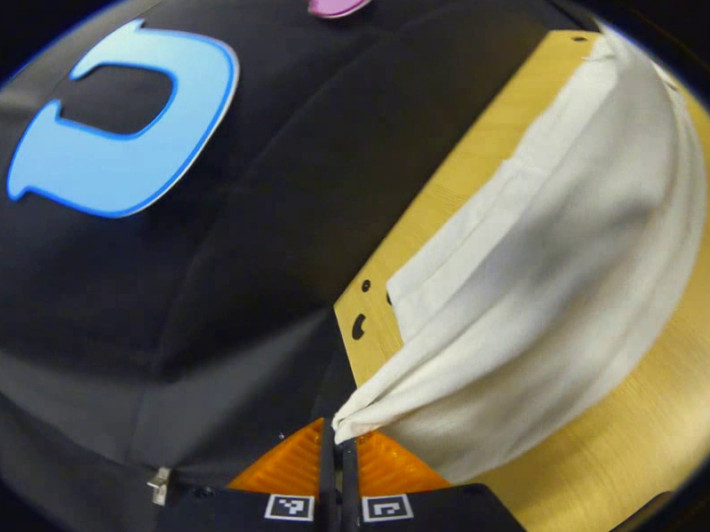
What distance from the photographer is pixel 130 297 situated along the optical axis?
0.32 meters

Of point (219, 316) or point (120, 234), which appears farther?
point (219, 316)

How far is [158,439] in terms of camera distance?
332 millimetres

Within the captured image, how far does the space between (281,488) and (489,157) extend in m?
0.49

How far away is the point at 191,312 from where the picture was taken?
38.4 cm

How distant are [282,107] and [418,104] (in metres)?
0.20

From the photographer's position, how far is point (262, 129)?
0.29 meters

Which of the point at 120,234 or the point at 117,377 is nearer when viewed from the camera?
the point at 120,234

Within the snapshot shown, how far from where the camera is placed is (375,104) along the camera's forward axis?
0.33 metres

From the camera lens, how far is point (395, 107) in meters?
0.34

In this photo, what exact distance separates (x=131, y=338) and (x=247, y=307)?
21.5 cm

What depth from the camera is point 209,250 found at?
0.35m

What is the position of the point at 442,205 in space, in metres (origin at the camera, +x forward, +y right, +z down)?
(0.434, 0.139, -0.112)

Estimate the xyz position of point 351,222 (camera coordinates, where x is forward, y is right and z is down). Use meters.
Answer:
(0.438, -0.005, -0.077)

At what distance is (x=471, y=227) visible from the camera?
0.35 meters

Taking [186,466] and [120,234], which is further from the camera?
[186,466]

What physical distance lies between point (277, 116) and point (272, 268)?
249mm
